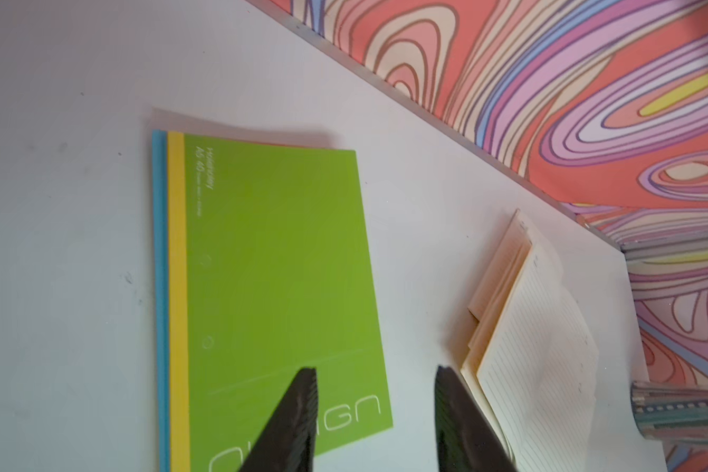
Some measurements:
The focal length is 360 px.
[request] Sweeping across the picture rightward, which of the notebook at <527, 371> or the green book at <260, 239> gets touched last?
[reply] the notebook
[request] To separate the notebook at <527, 371> from the green book at <260, 239> by inserting the gripper between them, on which side of the green book at <260, 239> does it enter in the image, right or left?
[reply] right
[request] If two balls were rolled at equal speed straight from the camera, one to the notebook at <527, 371> and one to the green book at <260, 239>, which object would be hit later, the notebook at <527, 371> or the green book at <260, 239>?
[reply] the notebook
